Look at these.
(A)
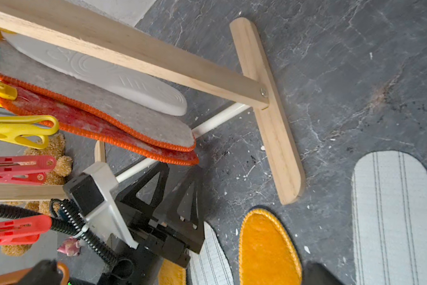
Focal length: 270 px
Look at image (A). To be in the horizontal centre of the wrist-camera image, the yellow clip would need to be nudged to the right.
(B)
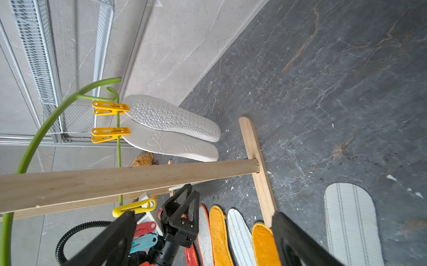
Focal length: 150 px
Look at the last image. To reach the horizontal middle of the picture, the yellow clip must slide right.
